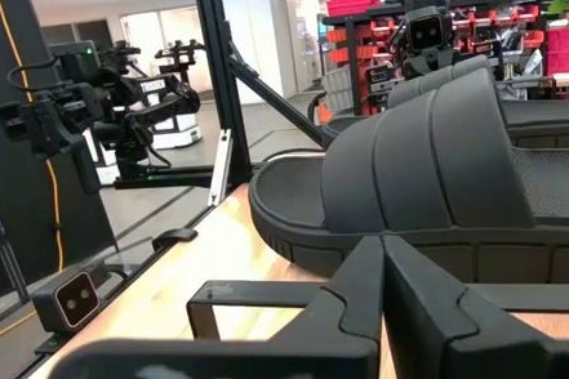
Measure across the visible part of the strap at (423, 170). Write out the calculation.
Actual span ≈ 7.8 cm
Edge pixels: (322, 199), (510, 146)
Apparent span = sqrt((510 - 322)^2 + (199 - 146)^2) = 195 px
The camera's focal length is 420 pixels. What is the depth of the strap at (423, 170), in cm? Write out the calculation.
Depth = focal length * actual span / apparent span = 420 * 7.8 / 195 = 16.8 cm
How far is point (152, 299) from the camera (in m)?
0.447
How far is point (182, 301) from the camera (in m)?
0.439
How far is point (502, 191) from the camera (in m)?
0.153
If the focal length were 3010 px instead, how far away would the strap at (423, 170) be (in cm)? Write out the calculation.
Depth = focal length * actual span / apparent span = 3010 * 7.8 / 195 = 120.4 cm
